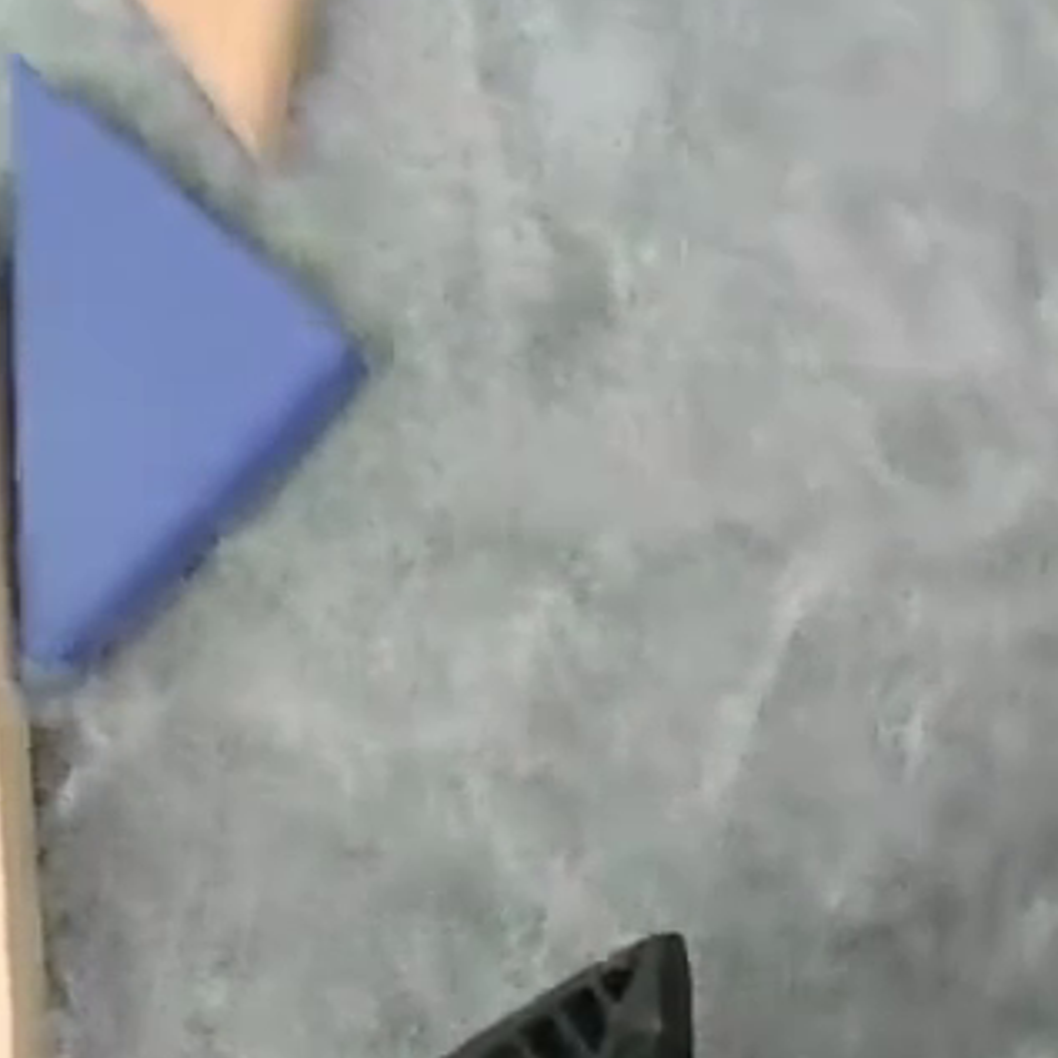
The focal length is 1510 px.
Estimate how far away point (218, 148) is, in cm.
16.8
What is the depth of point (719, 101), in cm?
17.6
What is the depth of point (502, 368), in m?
0.167
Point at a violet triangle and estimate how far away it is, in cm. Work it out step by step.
Pixel: (151, 362)
Edge pixels: (8, 373), (361, 357)
Size in the image = √((361 - 8)² + (373 - 357)²) = 353 px
True size ≈ 3.5 cm
Distance = focal length · true size / size in the image = 1510 · 3.5 / 353 = 15.0 cm
